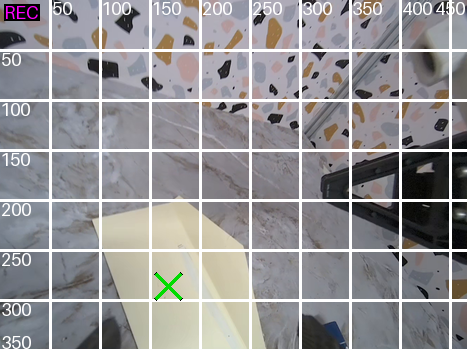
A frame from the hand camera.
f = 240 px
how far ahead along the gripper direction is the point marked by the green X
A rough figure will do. 6 inches.
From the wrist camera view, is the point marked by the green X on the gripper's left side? Yes.
